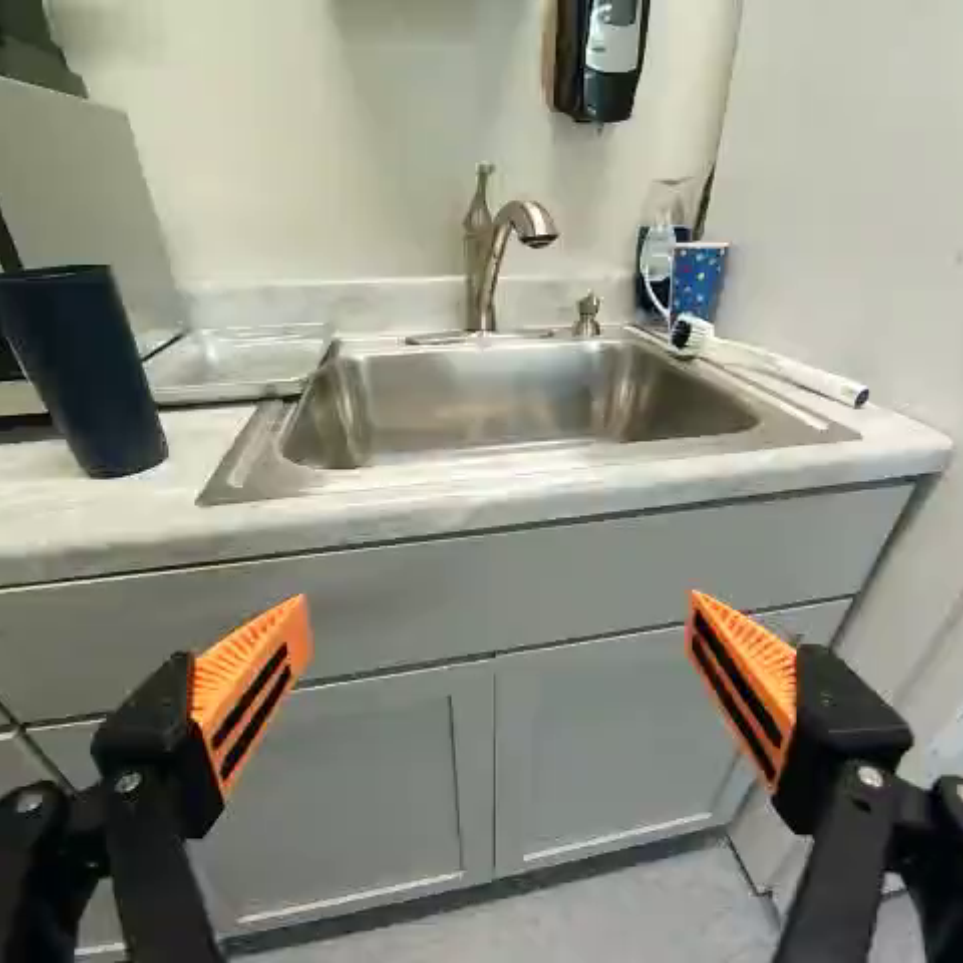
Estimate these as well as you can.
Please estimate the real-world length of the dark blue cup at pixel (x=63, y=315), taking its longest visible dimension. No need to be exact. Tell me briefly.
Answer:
Best guess, 169 mm.
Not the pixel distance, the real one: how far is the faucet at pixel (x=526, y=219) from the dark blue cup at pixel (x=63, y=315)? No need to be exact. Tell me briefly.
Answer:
Roughly 487 mm.
